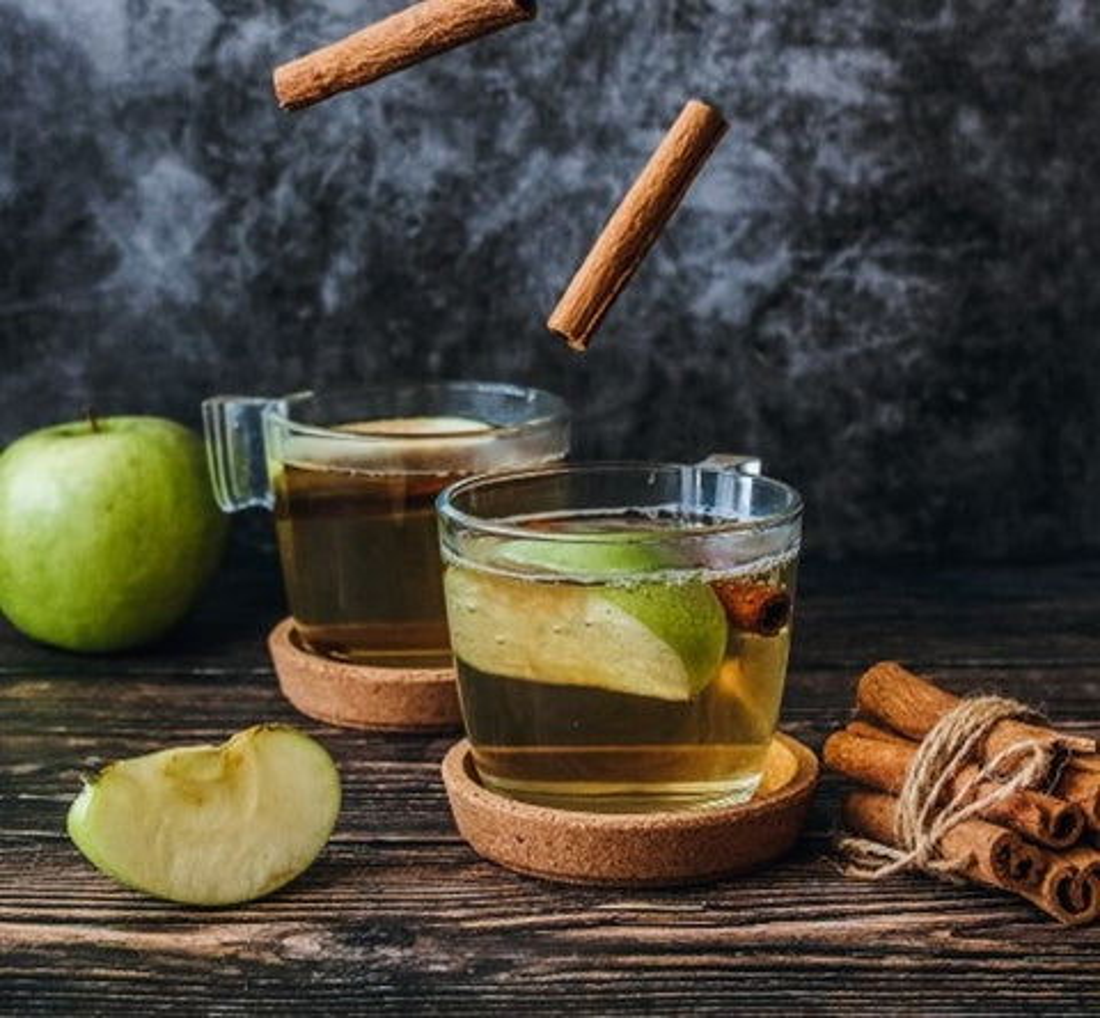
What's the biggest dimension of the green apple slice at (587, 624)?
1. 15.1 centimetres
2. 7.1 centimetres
2

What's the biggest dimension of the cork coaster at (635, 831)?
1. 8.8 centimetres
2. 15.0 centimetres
1

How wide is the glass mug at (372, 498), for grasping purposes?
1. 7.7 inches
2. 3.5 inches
2

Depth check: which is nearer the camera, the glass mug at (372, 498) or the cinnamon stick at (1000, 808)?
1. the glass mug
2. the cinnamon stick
2

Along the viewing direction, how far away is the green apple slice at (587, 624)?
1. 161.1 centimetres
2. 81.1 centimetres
2

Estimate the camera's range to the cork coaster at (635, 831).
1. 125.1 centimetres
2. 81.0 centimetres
2

